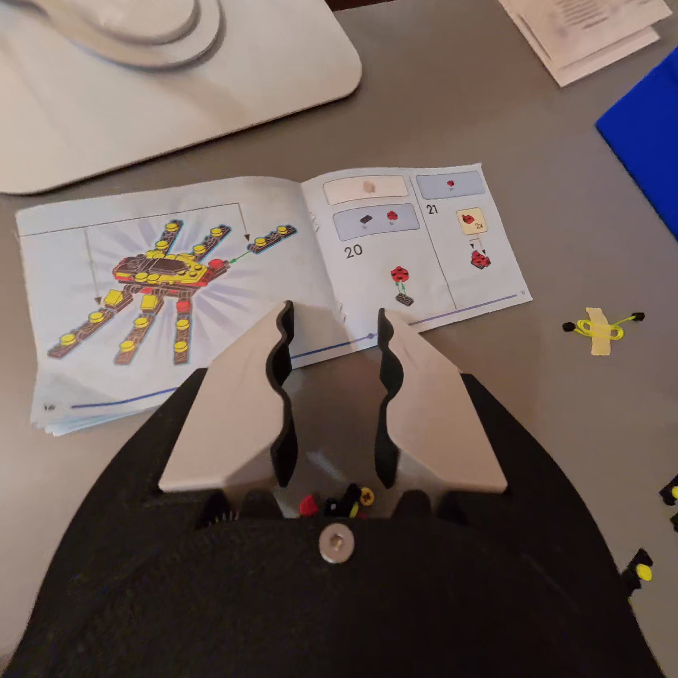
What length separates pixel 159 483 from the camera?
63mm

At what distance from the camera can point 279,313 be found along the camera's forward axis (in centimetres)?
12.6

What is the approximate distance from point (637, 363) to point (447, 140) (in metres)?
0.212

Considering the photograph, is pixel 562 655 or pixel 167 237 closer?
pixel 562 655

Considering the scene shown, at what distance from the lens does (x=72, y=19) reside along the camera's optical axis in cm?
15.1

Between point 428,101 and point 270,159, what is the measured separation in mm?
127

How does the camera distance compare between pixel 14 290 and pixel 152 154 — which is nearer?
pixel 14 290

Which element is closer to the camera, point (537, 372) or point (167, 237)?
point (167, 237)

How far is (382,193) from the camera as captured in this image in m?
0.185

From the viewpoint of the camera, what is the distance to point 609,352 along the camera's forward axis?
0.689 ft

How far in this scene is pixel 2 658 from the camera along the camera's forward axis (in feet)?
0.363

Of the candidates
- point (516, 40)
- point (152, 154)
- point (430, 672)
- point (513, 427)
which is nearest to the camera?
point (430, 672)

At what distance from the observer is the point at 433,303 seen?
180mm

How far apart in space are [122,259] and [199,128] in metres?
0.086

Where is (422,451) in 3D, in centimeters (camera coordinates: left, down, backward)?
(-1.9, 2.6, -6.9)

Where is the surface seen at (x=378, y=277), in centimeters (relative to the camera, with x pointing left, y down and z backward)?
(-2.3, -3.6, -17.4)

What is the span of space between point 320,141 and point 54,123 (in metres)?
0.132

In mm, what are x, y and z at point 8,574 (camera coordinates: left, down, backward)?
(125, 89, -115)

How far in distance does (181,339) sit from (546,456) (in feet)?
0.453

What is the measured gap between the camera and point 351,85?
192mm

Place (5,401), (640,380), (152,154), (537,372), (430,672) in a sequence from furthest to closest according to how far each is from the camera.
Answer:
(640,380) → (537,372) → (152,154) → (5,401) → (430,672)

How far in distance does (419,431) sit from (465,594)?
33mm

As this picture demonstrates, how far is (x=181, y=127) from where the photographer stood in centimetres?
16.0
